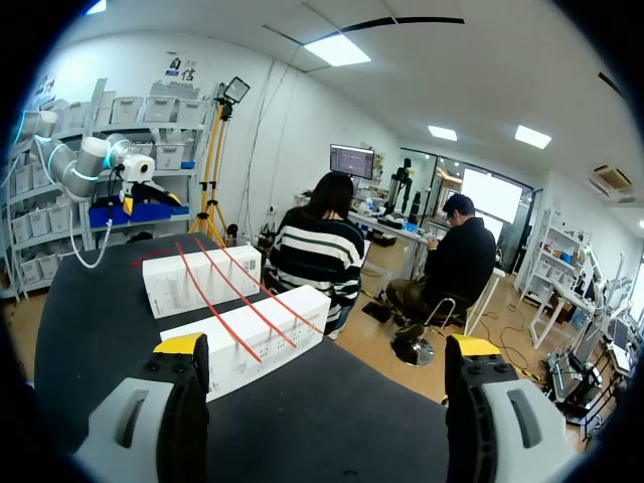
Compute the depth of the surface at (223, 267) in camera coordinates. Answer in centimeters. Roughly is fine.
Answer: 41
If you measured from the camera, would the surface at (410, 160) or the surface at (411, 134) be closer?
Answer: surface at (410, 160)
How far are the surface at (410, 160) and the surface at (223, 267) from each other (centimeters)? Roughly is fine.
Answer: 412
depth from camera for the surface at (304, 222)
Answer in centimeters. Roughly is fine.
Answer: 86
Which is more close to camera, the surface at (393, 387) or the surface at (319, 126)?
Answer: surface at (393, 387)
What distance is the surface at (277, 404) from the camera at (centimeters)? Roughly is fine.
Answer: 25
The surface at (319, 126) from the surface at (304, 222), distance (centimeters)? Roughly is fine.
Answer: 288
